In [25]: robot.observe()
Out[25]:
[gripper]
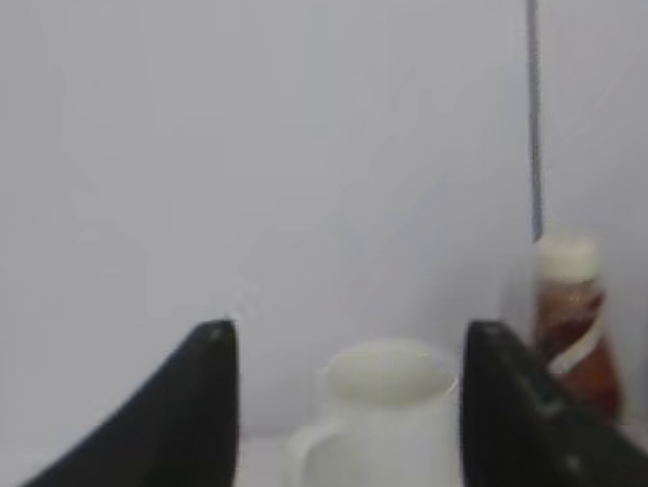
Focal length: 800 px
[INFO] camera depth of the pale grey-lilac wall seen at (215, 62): 19.9 in
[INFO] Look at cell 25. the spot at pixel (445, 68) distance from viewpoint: 19.8 in
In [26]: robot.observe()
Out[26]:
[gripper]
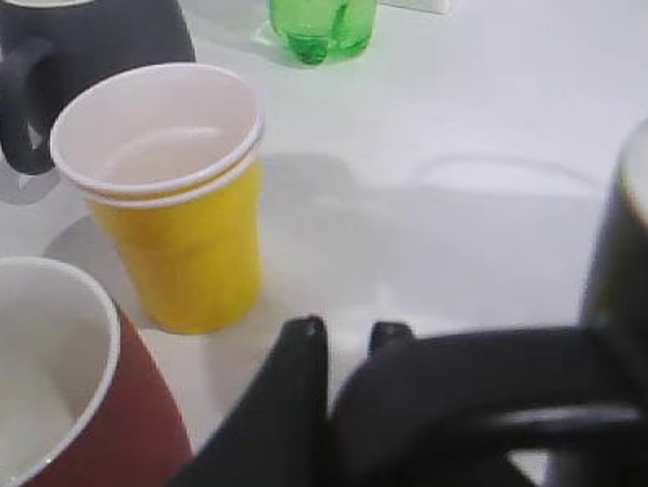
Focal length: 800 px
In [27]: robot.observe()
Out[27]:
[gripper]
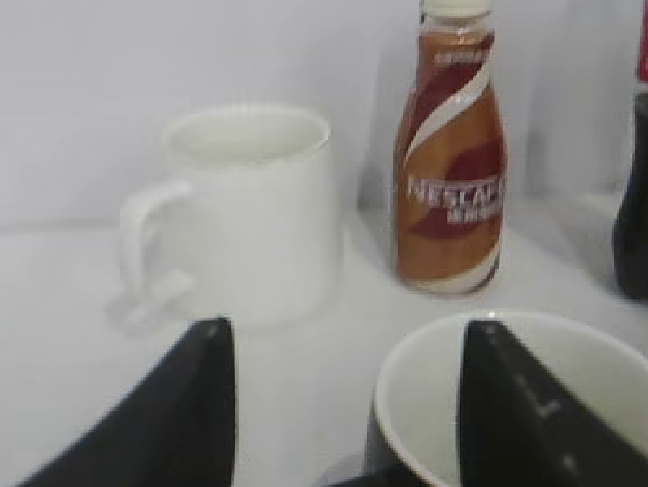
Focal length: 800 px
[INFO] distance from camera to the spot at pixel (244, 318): 15.1 in
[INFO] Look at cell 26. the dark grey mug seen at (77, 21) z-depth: 13.3 in
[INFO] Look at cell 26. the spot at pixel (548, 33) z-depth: 17.7 in
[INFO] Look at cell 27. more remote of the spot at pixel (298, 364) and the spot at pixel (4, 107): the spot at pixel (4, 107)
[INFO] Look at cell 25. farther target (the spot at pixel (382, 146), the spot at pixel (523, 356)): the spot at pixel (382, 146)
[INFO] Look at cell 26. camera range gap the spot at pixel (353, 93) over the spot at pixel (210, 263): 5.4 in
